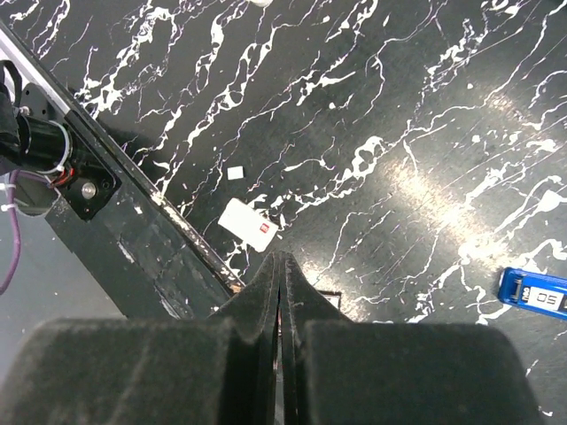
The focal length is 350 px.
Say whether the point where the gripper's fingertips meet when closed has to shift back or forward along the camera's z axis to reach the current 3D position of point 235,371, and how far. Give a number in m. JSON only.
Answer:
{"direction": "back", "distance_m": 0.110}

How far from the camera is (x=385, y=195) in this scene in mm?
331

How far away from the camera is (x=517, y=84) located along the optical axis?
0.996 ft

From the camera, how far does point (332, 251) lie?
343mm

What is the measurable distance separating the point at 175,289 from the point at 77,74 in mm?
301

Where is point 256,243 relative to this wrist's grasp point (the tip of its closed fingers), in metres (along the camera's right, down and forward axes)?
(-0.026, 0.007, 0.196)

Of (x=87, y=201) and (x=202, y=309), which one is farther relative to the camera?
(x=87, y=201)

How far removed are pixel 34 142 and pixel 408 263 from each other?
0.411 meters

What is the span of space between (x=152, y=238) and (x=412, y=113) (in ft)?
1.015

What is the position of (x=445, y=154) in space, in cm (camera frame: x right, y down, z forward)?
(14.8, -5.7, 31.8)

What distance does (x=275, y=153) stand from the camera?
1.188 feet

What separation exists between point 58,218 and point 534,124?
1.742 feet

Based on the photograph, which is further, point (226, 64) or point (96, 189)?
point (96, 189)

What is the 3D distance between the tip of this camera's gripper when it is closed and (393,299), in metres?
0.214

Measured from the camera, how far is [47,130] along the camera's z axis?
39.1 cm

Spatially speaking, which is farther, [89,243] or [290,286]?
[89,243]

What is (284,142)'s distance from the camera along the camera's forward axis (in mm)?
360

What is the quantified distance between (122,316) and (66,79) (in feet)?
1.015

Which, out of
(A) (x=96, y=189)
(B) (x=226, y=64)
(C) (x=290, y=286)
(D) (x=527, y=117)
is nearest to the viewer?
(C) (x=290, y=286)

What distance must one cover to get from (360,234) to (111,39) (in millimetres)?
381

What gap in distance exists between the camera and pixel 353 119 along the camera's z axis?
341 mm

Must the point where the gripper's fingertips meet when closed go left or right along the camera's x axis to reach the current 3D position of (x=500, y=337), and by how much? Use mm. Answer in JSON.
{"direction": "right", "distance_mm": 22}

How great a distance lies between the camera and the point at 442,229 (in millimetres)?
317

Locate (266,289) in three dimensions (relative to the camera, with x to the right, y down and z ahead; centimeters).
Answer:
(-0.5, 2.1, 10.1)

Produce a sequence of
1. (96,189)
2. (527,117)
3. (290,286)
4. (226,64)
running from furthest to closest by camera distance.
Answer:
(96,189)
(226,64)
(527,117)
(290,286)

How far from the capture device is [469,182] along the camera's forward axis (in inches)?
12.28

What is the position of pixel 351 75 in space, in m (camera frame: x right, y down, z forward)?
(0.067, -0.139, 0.344)
